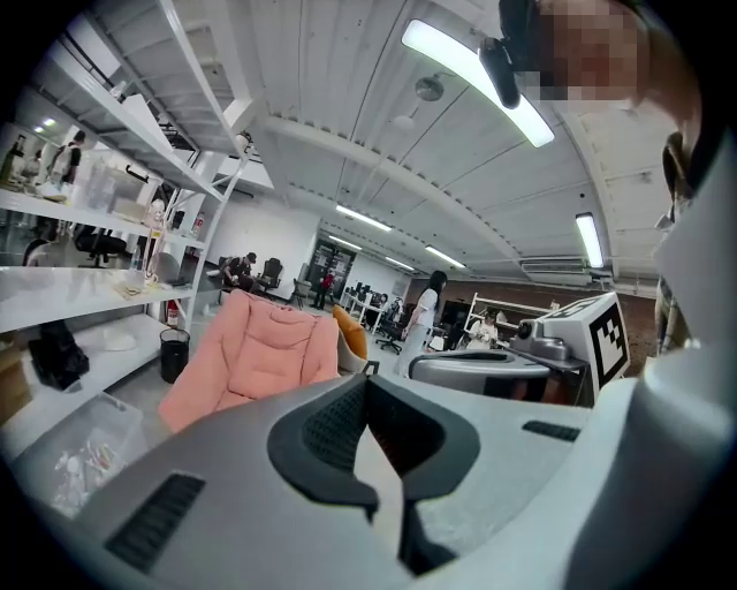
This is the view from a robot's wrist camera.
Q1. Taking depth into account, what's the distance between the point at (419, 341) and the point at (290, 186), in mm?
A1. Estimated: 4276 millimeters.

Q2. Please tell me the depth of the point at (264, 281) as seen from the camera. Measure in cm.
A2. 412.8 centimeters or so.

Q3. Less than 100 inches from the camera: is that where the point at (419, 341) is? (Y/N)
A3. Y

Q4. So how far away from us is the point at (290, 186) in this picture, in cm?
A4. The depth is 357.0 centimeters.

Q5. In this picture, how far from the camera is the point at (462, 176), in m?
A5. Somewhere near 1.852 meters.

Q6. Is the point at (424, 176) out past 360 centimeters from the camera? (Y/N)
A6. N

